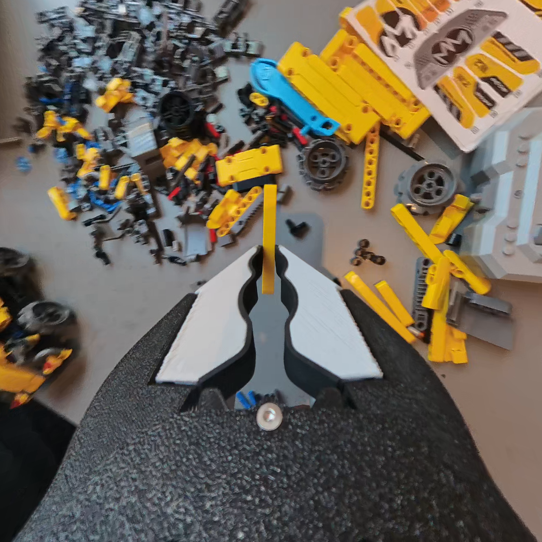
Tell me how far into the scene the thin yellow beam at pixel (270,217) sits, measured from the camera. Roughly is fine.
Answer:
0.14 m
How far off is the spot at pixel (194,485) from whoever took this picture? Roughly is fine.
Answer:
0.04 m
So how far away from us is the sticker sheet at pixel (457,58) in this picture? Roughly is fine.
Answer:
0.16 m
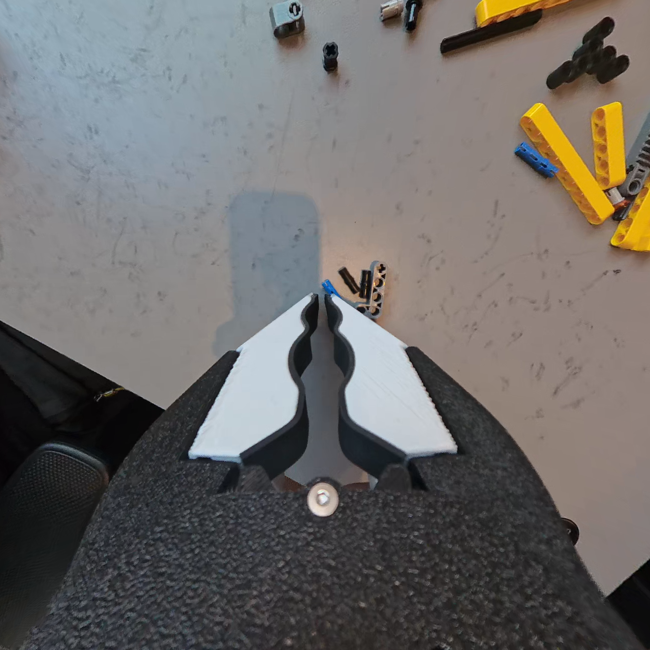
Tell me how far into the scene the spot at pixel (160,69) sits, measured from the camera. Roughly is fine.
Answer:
0.13 m
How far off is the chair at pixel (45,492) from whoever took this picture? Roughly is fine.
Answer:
0.23 m
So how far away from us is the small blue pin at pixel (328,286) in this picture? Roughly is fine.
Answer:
0.15 m
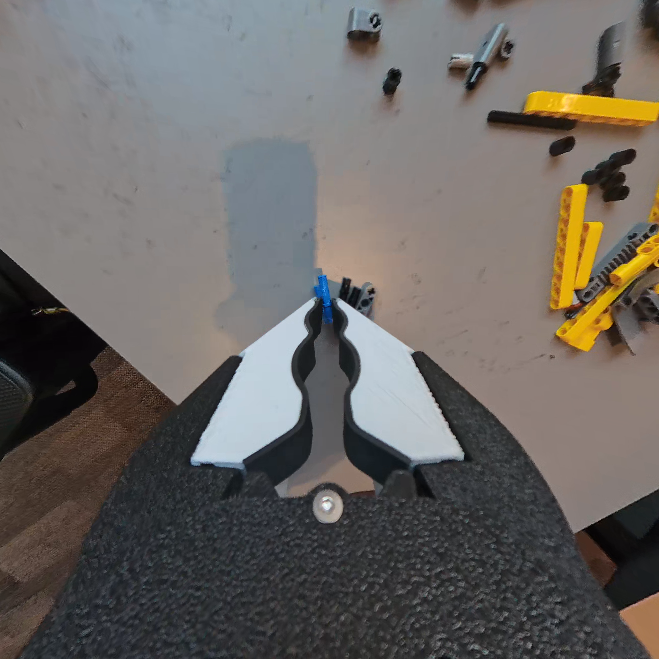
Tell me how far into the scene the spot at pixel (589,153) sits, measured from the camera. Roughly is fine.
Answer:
0.15 m
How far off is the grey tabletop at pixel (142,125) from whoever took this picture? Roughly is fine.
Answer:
0.14 m
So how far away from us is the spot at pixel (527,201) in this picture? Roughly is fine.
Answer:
0.16 m
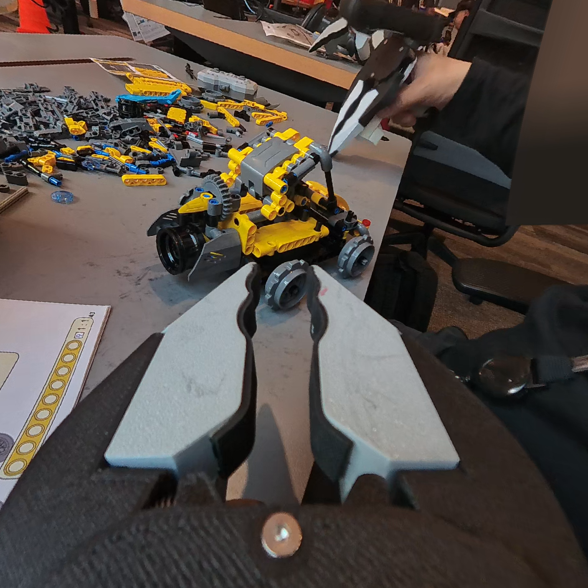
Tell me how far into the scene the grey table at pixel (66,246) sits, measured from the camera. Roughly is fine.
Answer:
0.24 m
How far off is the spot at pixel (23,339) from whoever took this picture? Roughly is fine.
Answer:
0.17 m
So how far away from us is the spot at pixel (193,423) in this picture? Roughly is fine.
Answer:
0.07 m
